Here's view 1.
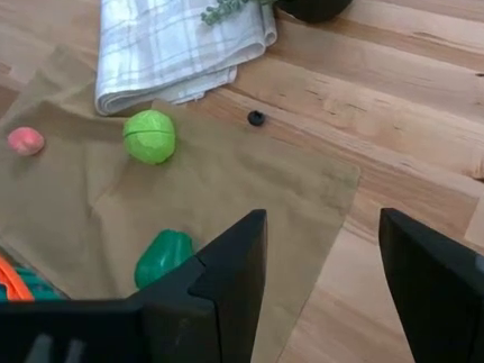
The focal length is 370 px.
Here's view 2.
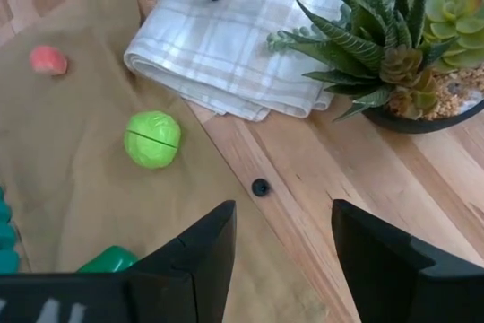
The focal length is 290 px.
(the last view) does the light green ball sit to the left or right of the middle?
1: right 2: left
2: left
